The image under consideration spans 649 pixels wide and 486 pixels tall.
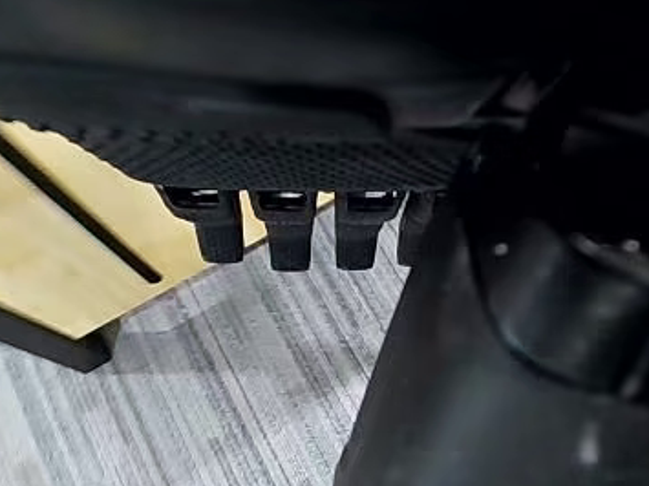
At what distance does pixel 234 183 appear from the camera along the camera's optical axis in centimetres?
9.0

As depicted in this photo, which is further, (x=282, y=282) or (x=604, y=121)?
(x=282, y=282)

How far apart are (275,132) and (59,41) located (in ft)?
0.076

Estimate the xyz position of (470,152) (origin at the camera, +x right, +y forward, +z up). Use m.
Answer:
(0.016, 0.063, 0.010)

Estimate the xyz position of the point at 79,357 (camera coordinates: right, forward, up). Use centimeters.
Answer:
(-28.9, 64.7, -13.6)

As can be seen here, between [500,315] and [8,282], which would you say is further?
[8,282]

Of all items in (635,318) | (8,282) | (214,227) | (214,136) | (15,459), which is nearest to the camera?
(635,318)

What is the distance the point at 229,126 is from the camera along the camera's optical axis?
6.5 centimetres

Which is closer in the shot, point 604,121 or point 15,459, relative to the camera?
point 604,121

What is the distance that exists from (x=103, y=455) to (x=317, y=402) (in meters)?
0.264

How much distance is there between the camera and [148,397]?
657 millimetres

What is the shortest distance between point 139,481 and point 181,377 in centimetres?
12.9

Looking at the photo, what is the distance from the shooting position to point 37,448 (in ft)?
2.132

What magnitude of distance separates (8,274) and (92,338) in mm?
219

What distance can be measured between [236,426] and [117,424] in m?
0.147

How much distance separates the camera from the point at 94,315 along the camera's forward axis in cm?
59.4

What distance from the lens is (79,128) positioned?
71mm

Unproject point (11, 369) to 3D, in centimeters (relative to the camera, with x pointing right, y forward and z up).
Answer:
(-39.6, 69.4, -16.2)

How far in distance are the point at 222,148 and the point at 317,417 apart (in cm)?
58.6

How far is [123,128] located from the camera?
0.069m

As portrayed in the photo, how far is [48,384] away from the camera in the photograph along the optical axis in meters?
0.681

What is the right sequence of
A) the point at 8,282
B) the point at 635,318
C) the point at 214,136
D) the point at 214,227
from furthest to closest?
1. the point at 8,282
2. the point at 214,227
3. the point at 214,136
4. the point at 635,318

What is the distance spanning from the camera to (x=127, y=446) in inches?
25.05
